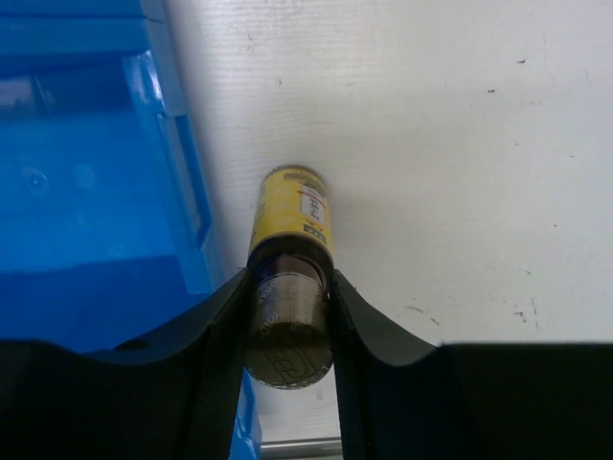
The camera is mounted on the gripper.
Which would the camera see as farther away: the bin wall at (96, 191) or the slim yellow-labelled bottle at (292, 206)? bin wall
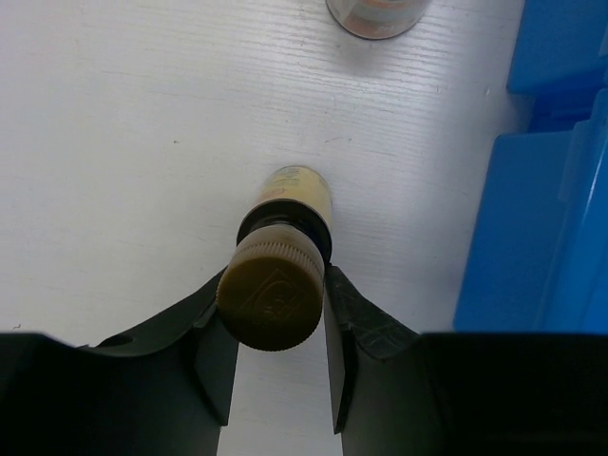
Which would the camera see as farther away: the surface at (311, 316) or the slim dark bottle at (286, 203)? slim dark bottle at (286, 203)
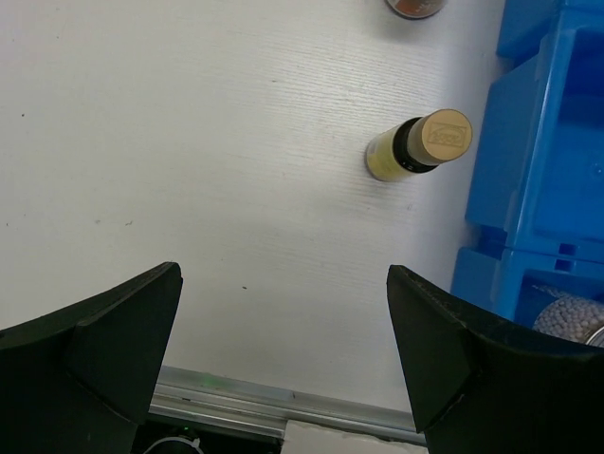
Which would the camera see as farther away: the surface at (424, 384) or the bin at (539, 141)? bin at (539, 141)
